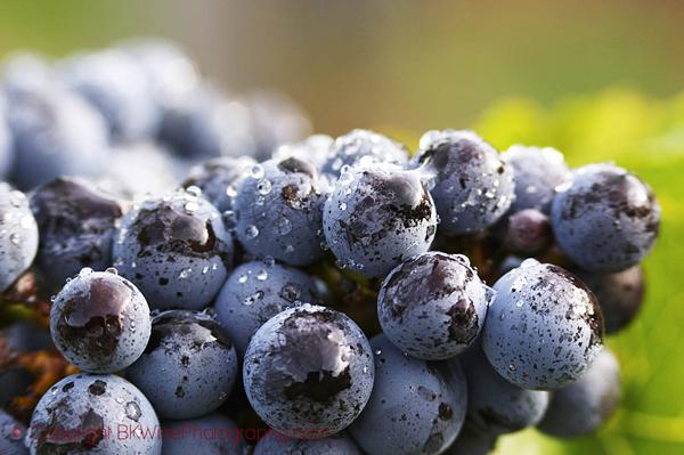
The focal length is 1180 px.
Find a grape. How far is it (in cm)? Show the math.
Location: (308, 370)
Endpoints: (245, 386), (372, 355)
Apparent span = √((372 - 245)² + (386 - 355)²) = 131 px
Actual span ≈ 1.4 cm
Distance = focal length × actual span / apparent span = 1180 × 1.4 / 131 = 12.6 cm
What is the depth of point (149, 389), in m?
0.125
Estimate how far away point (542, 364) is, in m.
0.125
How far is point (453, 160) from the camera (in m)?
0.132
